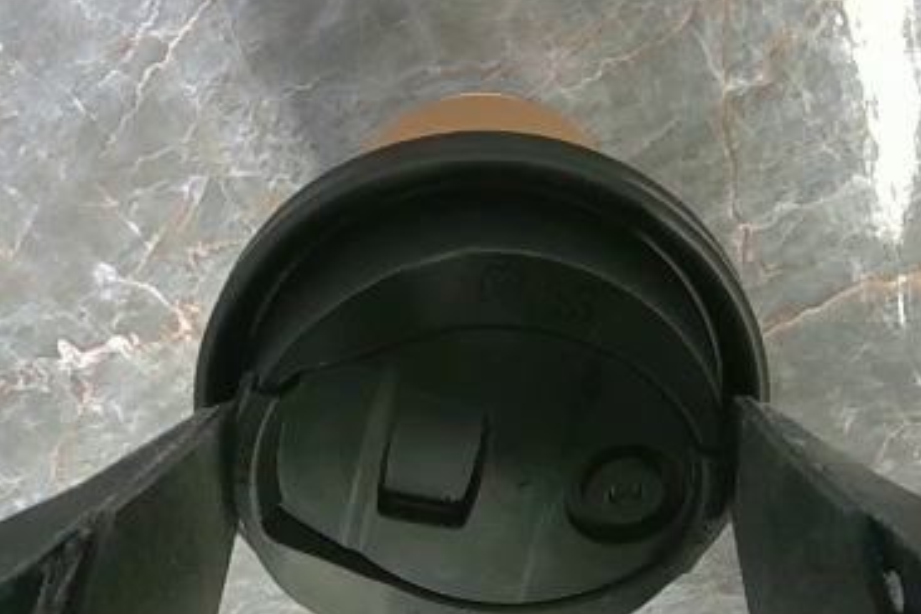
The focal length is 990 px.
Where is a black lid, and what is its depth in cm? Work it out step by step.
Pixel: (484, 346)
Opposite edges: (236, 481), (742, 299)
Size in the image = √((742 - 236)² + (481 - 299)²) = 538 px
Real size ≈ 7.7 cm
Depth = focal length × real size / size in the image = 990 × 7.7 / 538 = 14.2 cm
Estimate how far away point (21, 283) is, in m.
0.242
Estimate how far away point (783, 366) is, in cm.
25.5
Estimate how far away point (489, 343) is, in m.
0.130
